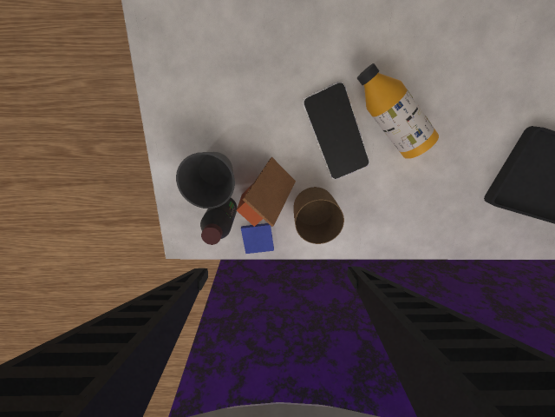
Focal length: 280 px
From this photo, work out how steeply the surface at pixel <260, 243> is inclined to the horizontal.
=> About 0°.
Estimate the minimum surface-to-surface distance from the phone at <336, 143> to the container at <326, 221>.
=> About 24 mm.
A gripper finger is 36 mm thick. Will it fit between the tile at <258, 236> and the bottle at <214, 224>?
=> Nope.
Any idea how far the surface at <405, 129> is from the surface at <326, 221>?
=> About 211 mm.
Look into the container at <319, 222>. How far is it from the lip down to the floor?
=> About 68 mm.
